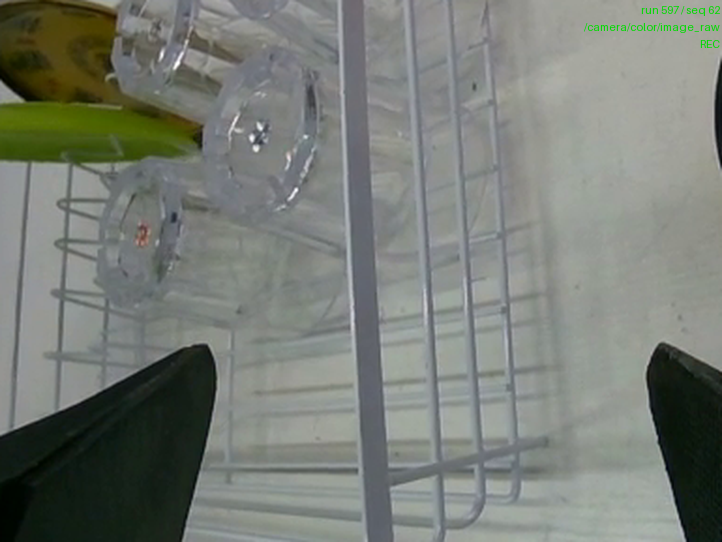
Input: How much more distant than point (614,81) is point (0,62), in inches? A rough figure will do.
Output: About 7in.
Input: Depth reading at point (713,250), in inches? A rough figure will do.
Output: About 10in.
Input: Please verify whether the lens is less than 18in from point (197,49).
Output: Yep.
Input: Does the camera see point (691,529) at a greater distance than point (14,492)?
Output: Yep.
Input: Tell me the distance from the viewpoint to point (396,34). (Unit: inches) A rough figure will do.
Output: About 15in.
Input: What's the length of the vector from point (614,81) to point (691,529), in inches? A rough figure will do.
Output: About 8in.
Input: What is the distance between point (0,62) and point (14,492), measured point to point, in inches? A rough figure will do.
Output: About 17in.
